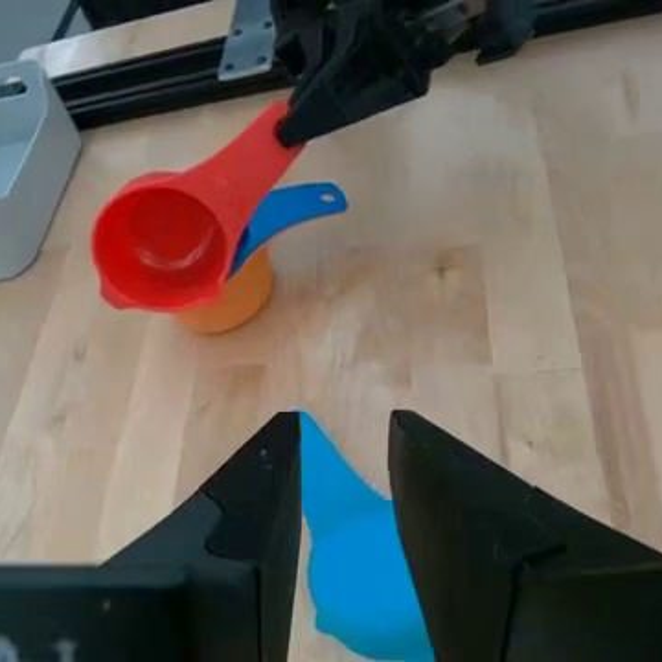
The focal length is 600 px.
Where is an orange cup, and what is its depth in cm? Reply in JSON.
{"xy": [219, 315], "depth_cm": 39.1}
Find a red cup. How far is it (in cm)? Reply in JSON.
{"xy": [170, 223], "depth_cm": 33.0}
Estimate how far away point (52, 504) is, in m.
0.376
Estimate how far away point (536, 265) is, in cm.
36.4
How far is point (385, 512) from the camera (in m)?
0.276
